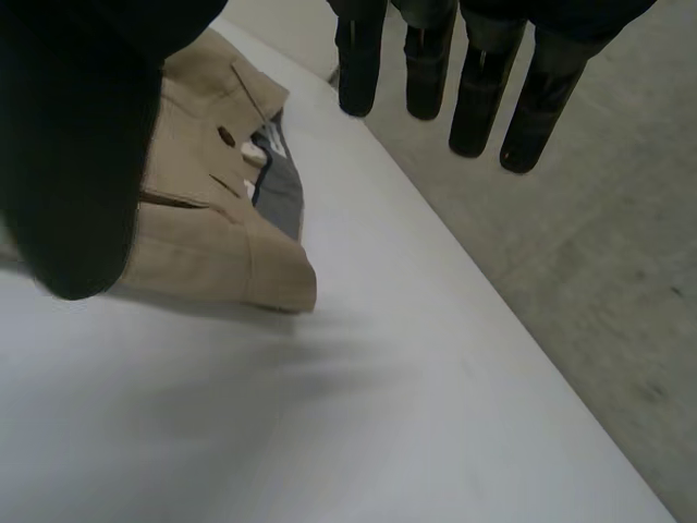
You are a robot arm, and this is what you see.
Looking through the camera, the button at <225, 136> is about 0.347 metres away.
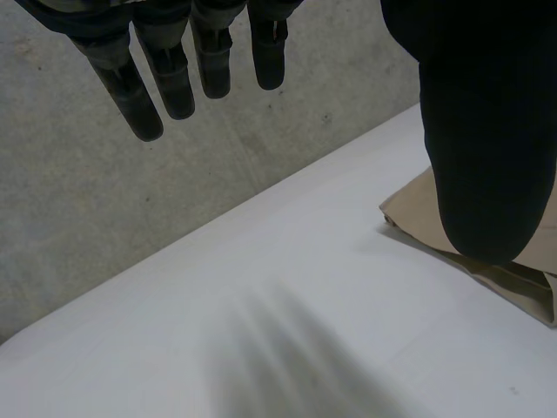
Looking through the camera, the point at <368, 261> is about 0.391 metres away.
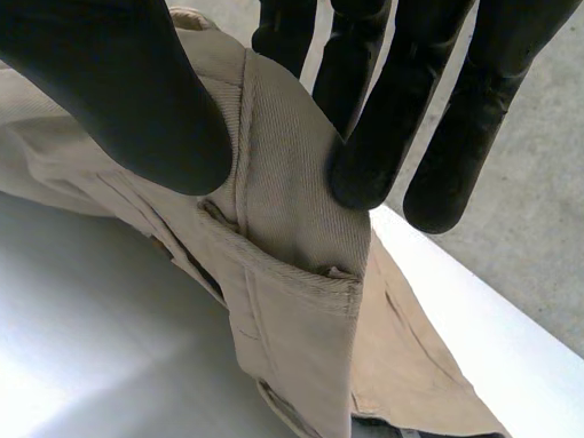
Looking through the camera, the point at <60, 415> is about 0.210 metres away.
